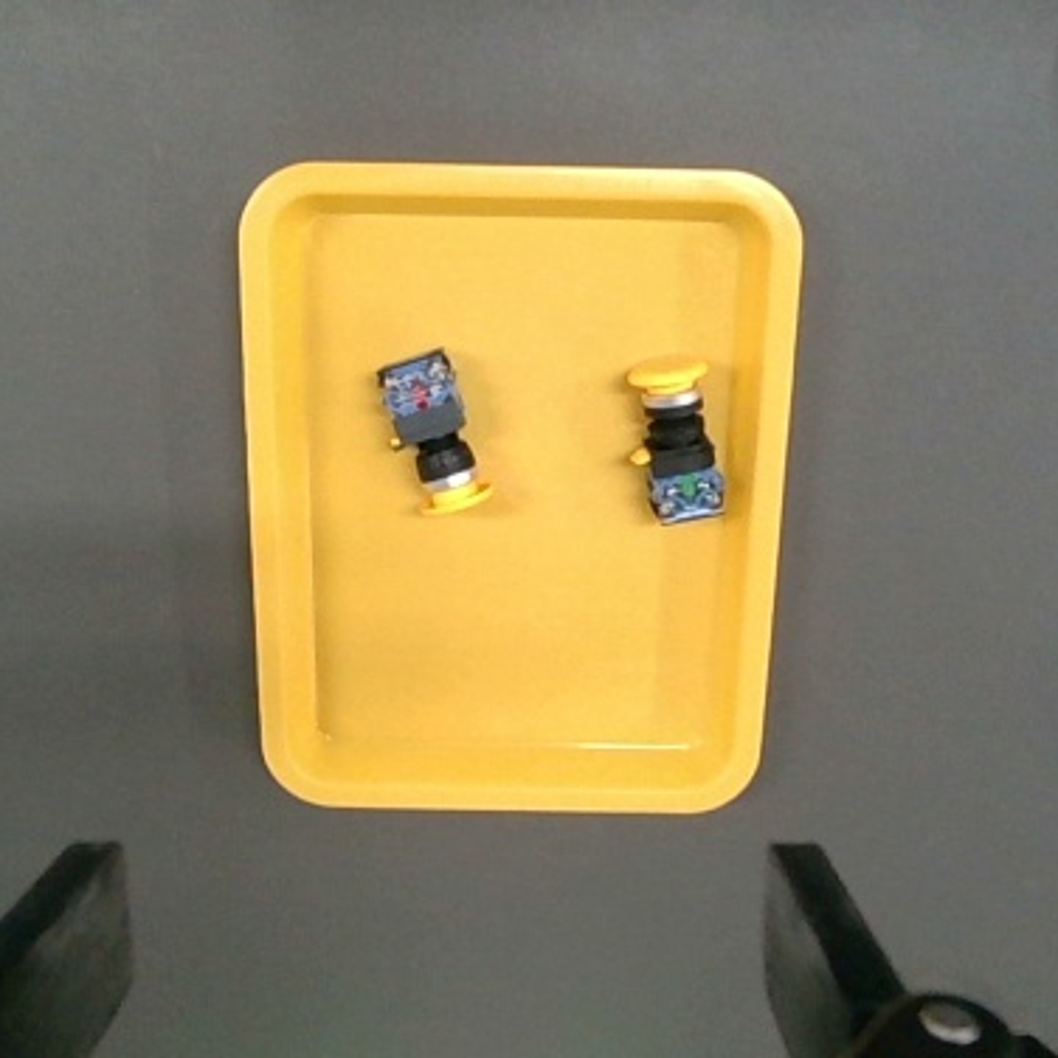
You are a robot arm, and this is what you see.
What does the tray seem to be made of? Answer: It seems to be made of plastic.
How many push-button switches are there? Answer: There are two push-button switches.
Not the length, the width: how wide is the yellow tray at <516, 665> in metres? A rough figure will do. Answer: 0.27 m
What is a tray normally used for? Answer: It is normally used for holding or carrying items.
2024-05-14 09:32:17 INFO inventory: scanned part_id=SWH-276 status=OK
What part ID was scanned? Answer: SWH-276
